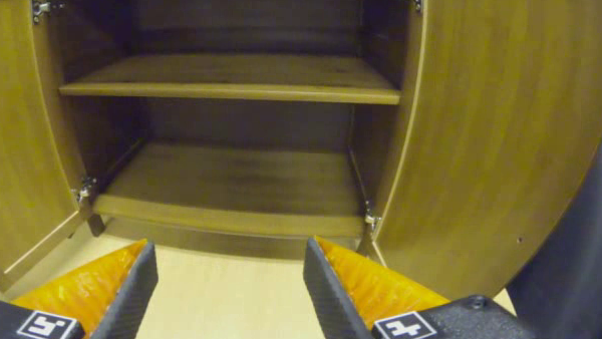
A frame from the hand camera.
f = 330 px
(1) Give me the range from the camera to pixel <318, 157>. I need it in millimeters.
Solution: ~802 millimeters
(2) Give me the range from the camera to pixel <38, 166>. I need it in millimeters.
Solution: ~380 millimeters
(3) Give me the range from the camera to pixel <54, 109>. I need it in millimeters.
Solution: ~393 millimeters
(4) Give me the range from the camera to pixel <187, 113>. I need it in millimeters.
Solution: ~774 millimeters
(5) Give me the range from the camera to pixel <269, 293>. I need it in millimeters.
Solution: ~543 millimeters
(6) Give me the range from the camera to pixel <249, 46>. I need it in millimeters.
Solution: ~670 millimeters
